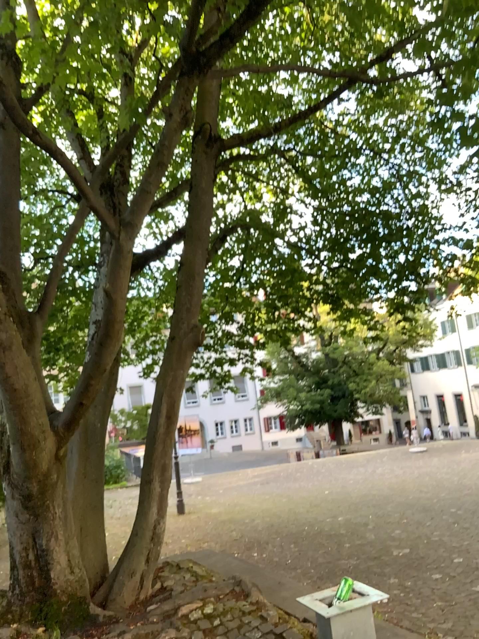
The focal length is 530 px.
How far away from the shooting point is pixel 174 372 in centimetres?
438

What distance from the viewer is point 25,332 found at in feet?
10.6

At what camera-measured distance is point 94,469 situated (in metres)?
4.49

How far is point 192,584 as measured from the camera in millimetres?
4156

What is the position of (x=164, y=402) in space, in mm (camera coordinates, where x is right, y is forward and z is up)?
(-611, 4426, -739)

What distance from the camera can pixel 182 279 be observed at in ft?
14.5

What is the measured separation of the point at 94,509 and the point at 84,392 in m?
1.37

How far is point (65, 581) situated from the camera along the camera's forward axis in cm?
392

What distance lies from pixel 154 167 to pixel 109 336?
1106 millimetres

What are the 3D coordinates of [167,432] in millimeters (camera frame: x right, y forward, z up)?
(-589, 4418, -986)

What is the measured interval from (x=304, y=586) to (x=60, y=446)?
7.63ft

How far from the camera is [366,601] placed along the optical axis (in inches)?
108

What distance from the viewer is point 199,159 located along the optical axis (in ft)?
14.9

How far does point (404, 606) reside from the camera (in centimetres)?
409

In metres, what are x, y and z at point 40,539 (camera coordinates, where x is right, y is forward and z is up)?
(-1.40, 3.77, -1.60)

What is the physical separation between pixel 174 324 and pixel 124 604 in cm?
210
